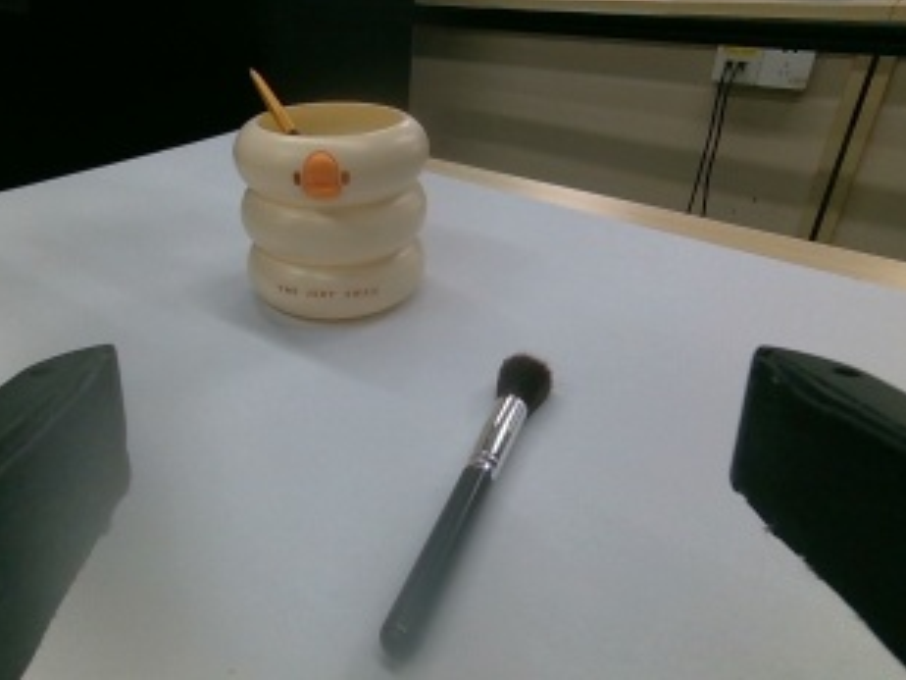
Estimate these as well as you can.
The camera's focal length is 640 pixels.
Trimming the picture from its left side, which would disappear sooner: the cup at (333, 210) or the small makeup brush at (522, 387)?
the cup
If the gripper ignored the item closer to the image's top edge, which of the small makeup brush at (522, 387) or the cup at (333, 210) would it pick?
the small makeup brush
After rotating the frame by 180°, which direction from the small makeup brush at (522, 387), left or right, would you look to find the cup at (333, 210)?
right
